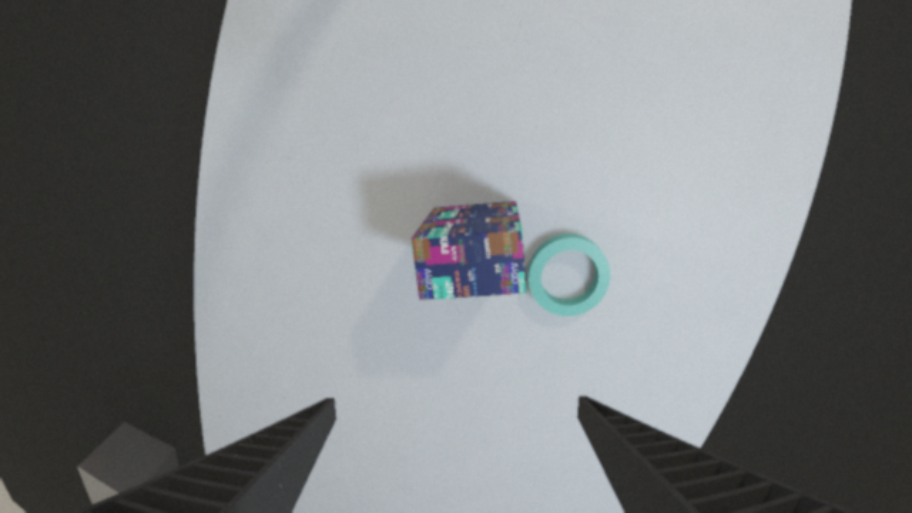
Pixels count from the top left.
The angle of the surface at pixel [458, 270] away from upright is 90°.
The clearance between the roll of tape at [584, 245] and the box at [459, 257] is 0.019 meters.
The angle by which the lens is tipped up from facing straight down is 18°.
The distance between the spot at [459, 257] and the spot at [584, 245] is 0.200 meters.
